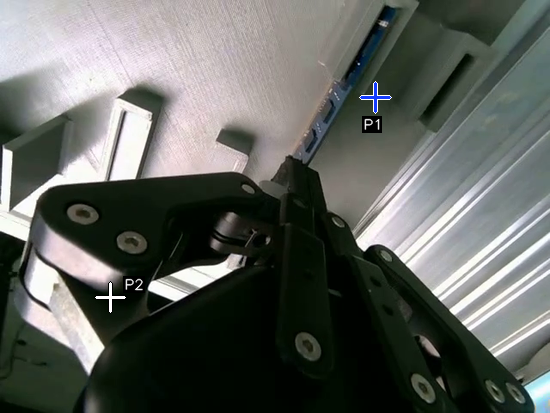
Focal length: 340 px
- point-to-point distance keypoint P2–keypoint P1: 136 millimetres.
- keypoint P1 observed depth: 156 millimetres.
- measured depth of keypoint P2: 71 millimetres.
